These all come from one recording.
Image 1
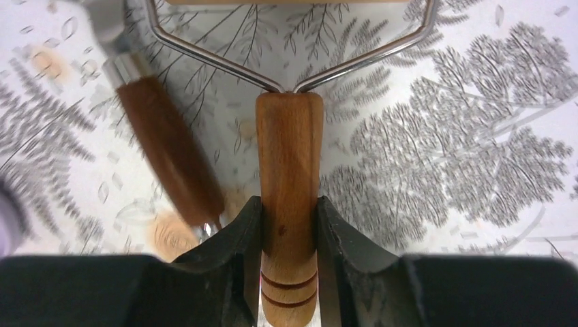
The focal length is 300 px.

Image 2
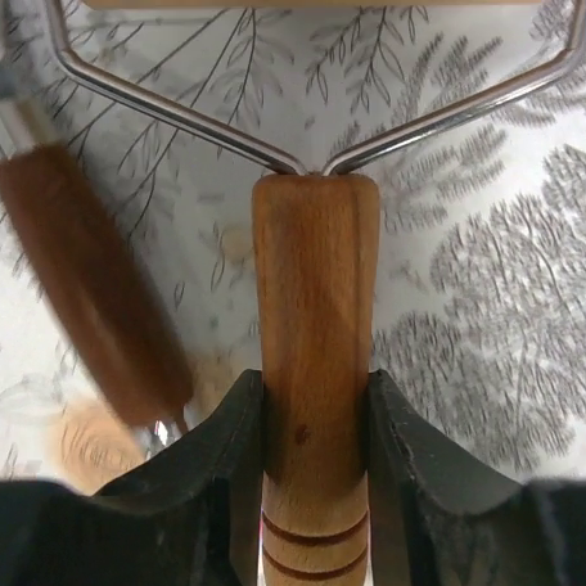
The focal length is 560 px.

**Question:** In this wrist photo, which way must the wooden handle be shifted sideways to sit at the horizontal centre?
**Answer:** Right.

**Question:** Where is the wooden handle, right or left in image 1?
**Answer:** Left.

